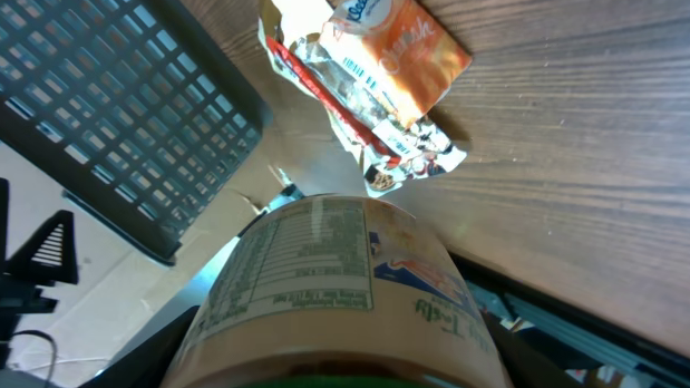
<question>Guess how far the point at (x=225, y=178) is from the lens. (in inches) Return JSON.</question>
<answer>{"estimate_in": 21.9}</answer>
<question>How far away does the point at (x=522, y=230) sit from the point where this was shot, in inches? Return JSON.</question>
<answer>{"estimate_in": 12.6}</answer>
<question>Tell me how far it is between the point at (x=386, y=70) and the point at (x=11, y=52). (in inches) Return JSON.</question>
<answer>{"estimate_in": 18.1}</answer>
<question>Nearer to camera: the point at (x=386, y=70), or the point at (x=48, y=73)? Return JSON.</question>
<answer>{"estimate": "point at (x=386, y=70)"}</answer>
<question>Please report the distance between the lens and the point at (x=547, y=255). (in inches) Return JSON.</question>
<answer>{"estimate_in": 12.7}</answer>
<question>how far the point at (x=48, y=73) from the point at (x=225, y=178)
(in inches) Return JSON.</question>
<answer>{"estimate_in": 9.7}</answer>
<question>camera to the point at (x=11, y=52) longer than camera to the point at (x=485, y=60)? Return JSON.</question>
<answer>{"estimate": true}</answer>
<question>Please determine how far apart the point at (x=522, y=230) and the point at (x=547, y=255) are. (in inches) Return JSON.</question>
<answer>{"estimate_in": 1.3}</answer>
